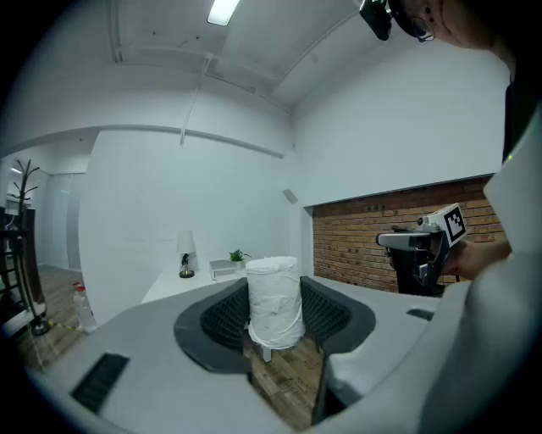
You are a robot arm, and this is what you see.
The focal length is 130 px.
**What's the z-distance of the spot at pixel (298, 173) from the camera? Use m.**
approx. 1.609m

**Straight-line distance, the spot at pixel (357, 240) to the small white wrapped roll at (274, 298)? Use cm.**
approx. 137.8cm

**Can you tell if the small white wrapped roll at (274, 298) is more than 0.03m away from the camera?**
yes

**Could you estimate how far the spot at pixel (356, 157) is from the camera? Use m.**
approx. 1.031m

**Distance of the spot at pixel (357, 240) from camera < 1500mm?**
yes

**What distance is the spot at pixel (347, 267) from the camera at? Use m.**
approx. 1.205m

